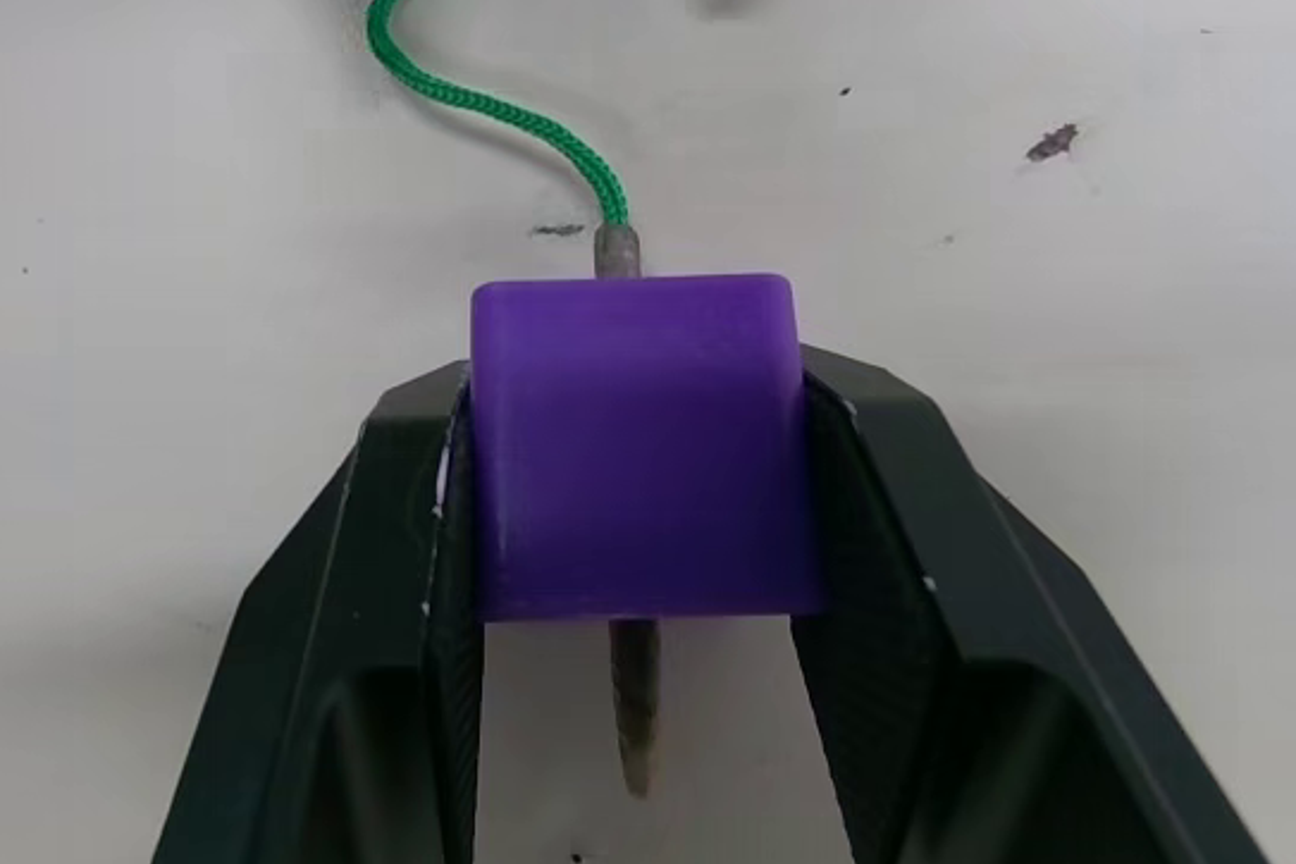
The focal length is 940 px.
the glossy purple cube aperture needed (cm):
2.8
depth reading for the glossy purple cube (cm):
7.8
